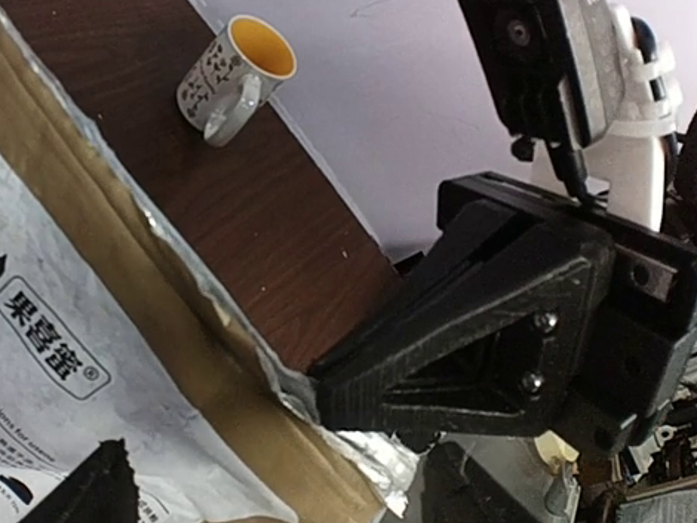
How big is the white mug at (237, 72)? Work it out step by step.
Real span ≈ 14.0 cm
Opposite edges: (190, 121), (278, 31)
Span in the image = sqrt((278 - 190)^2 + (121 - 31)^2) = 126 px
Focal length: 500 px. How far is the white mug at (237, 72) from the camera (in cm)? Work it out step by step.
Distance from the camera = focal length * real span / span in the image = 500 * 14.0 / 126 = 55.6 cm
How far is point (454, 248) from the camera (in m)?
0.139
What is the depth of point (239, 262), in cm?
51.6
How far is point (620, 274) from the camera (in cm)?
12.0
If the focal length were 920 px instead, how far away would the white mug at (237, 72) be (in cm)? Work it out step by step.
Distance from the camera = focal length * real span / span in the image = 920 * 14.0 / 126 = 102.2 cm
